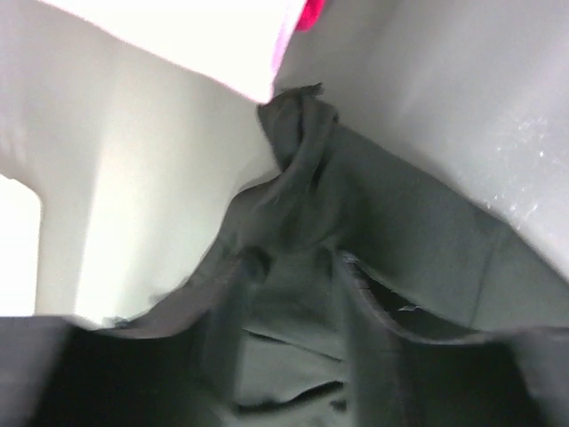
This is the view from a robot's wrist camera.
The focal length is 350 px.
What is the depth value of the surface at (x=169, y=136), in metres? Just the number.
0.159
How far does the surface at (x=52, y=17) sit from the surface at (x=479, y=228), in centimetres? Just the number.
19.8
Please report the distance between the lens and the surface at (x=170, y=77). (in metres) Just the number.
0.145
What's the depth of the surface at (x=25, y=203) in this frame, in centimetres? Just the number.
20.5
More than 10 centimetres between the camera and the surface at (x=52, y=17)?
yes
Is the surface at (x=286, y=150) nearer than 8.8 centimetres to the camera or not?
no
